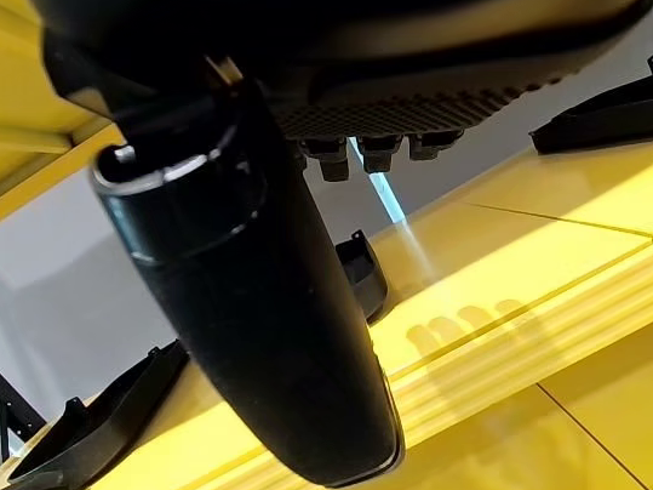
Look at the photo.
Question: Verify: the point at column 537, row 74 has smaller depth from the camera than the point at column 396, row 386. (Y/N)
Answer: Y

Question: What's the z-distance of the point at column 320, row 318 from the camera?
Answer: 6.5 cm

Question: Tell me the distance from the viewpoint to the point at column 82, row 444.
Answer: 31.9 cm

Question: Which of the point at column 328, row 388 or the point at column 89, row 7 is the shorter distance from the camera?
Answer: the point at column 89, row 7

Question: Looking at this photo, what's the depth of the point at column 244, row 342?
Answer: 6.2 cm

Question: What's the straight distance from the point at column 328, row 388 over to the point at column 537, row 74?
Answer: 6.6 cm

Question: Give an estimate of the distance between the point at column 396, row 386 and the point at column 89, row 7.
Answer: 22.5 cm

